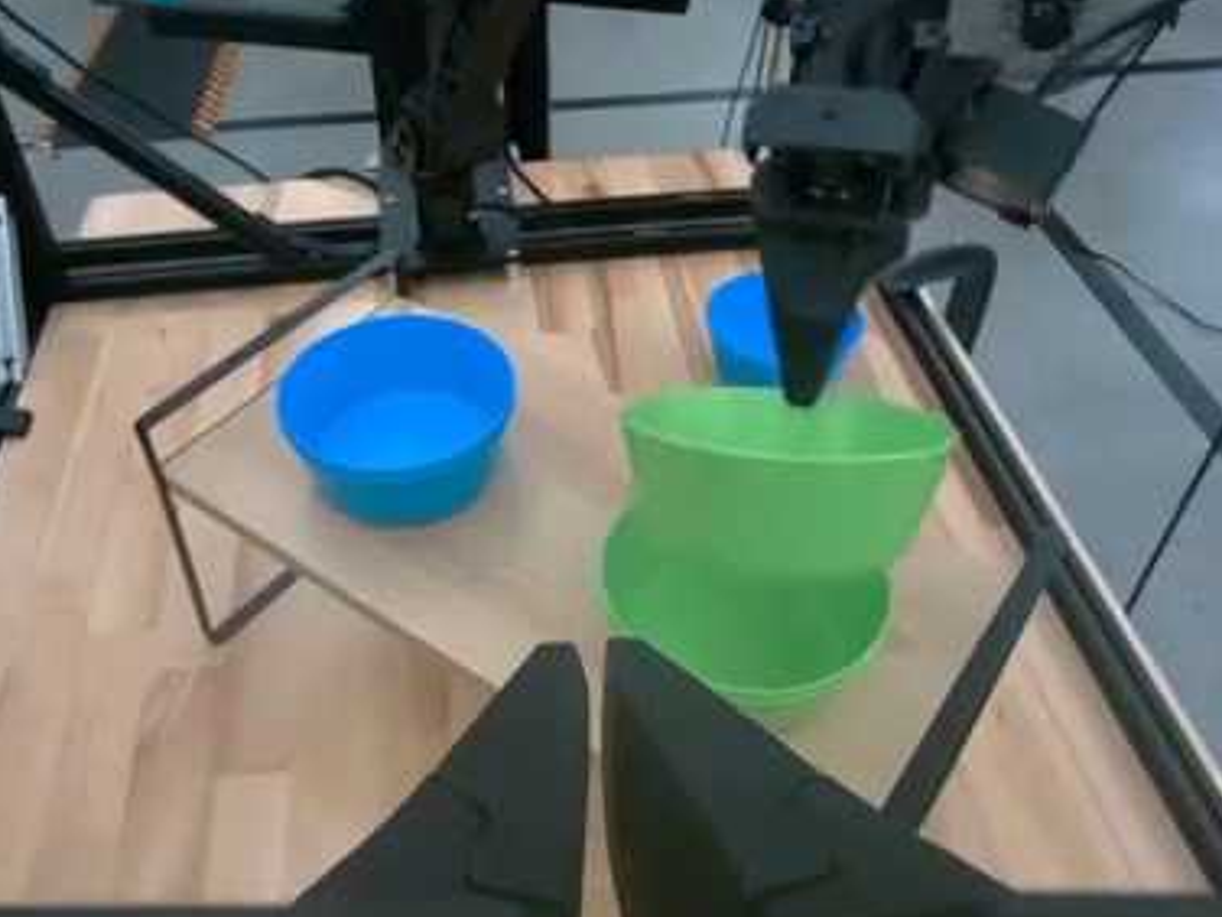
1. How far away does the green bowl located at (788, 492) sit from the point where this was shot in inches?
15.2 inches
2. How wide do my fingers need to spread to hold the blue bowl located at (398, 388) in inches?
4.6 inches
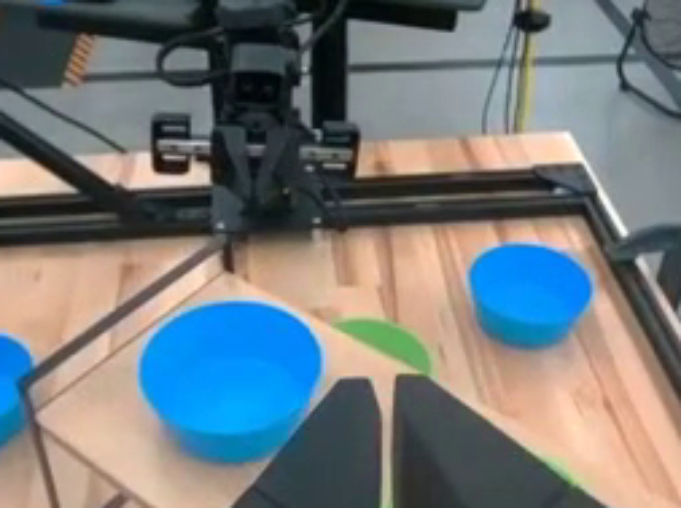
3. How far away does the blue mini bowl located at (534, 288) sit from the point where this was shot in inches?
34.3 inches
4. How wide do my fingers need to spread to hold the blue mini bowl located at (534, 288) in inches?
4.4 inches
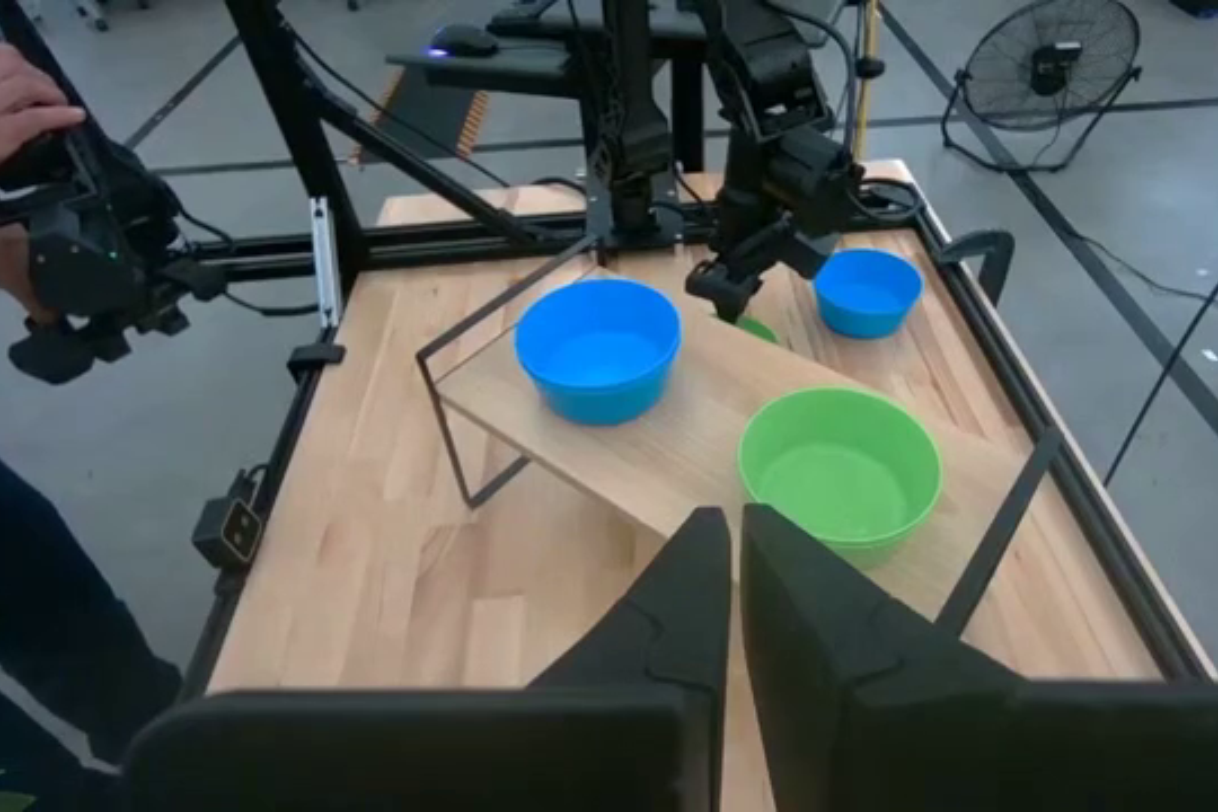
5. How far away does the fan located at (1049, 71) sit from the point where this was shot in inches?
100.6 inches
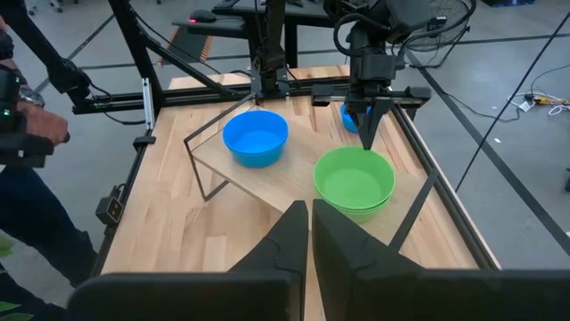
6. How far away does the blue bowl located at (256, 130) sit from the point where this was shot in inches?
23.0 inches
